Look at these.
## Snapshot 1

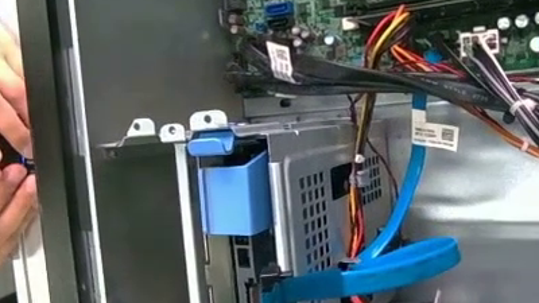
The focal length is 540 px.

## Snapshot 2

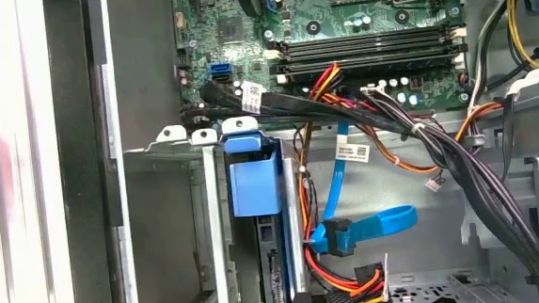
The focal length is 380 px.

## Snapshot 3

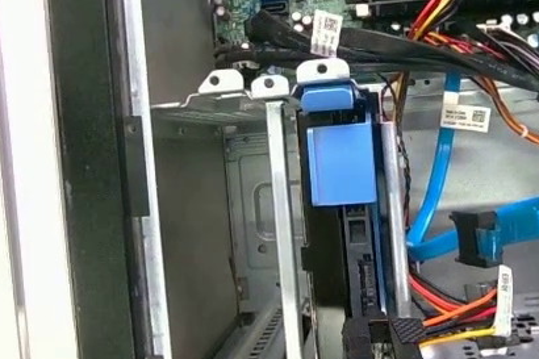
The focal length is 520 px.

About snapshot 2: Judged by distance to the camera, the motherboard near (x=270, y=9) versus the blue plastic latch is farther.
